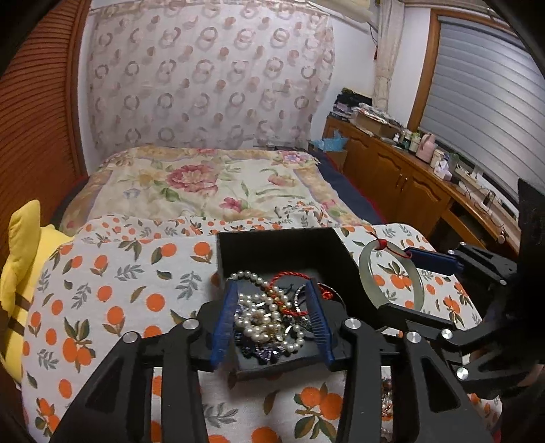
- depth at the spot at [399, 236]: 0.356 metres
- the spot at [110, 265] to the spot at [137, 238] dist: 0.326 metres
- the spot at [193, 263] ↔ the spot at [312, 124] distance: 2.214 metres
